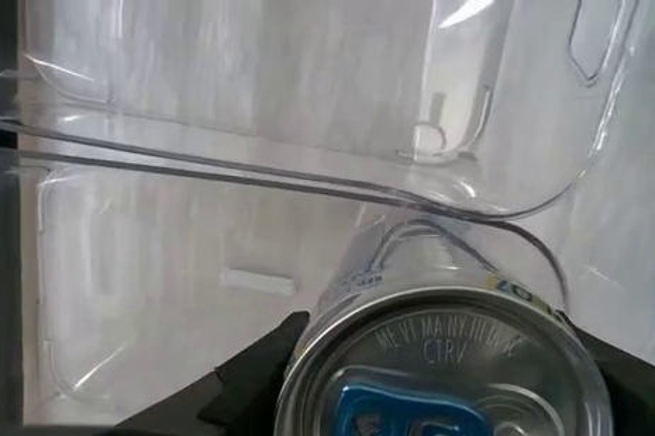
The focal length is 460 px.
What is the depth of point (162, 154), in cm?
22.8
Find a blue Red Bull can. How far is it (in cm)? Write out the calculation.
Pixel: (444, 409)
Edges: (293, 357), (589, 357)
Apparent size = 589 − 293 = 296 px
Real size ≈ 4.7 cm
Distance from the camera = focal length × real size / apparent size = 460 × 4.7 / 296 = 7.3 cm
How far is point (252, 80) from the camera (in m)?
0.22
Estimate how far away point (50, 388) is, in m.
0.26
